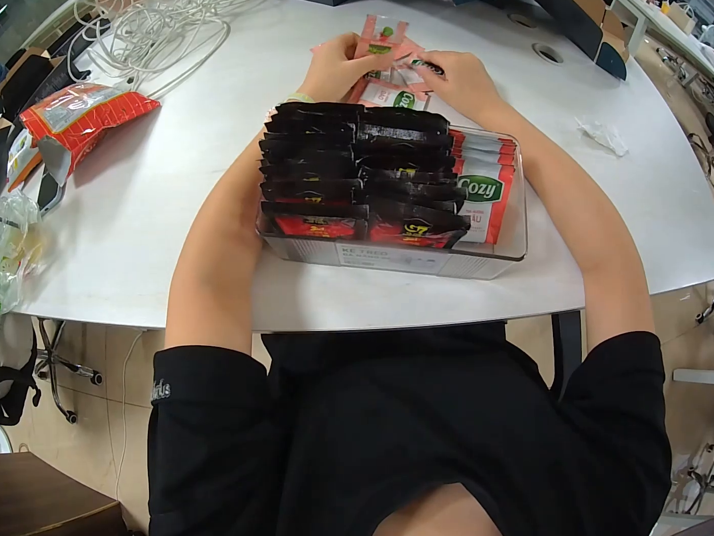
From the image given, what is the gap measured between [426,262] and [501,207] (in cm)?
9.1

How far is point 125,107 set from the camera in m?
0.315

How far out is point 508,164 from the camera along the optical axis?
0.754 ft

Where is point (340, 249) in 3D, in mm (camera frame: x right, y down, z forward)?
(-12, -14, 233)

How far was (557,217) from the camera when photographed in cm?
27.3

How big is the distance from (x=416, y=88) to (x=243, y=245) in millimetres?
284

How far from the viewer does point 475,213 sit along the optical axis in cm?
25.3

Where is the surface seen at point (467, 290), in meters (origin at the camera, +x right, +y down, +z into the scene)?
(0.100, 0.020, 0.270)

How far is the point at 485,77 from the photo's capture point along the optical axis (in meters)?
0.288

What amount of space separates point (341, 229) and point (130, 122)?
0.417 metres

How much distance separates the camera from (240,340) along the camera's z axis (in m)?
0.219

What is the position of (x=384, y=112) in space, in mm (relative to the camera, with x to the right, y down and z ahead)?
(22, -116, 214)

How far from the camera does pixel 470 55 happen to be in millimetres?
280

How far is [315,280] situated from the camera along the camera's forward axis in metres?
0.277

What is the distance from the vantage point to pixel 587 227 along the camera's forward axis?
9.49 inches
